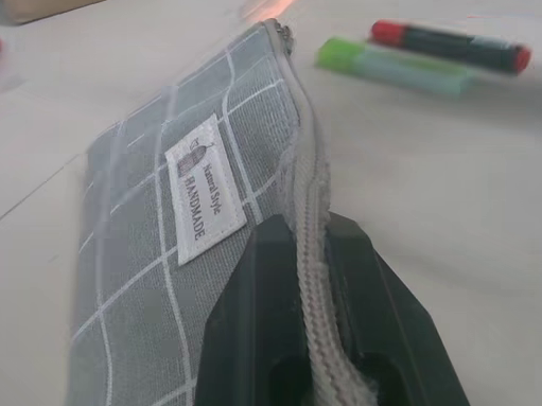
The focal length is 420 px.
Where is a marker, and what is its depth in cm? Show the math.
Position in the image: (449, 43)
Endpoints: (370, 32), (529, 62)
Size in pixels = √((529 − 370)² + (62 − 32)²) = 162 px
Physical size ≈ 12.5 cm
Distance from the camera = focal length × physical size / size in pixels = 420 × 12.5 / 162 = 32.4 cm
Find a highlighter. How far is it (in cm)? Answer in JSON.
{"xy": [390, 66], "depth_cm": 29.3}
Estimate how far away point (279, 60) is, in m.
0.142
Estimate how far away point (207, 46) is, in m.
0.396
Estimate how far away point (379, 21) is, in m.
0.357
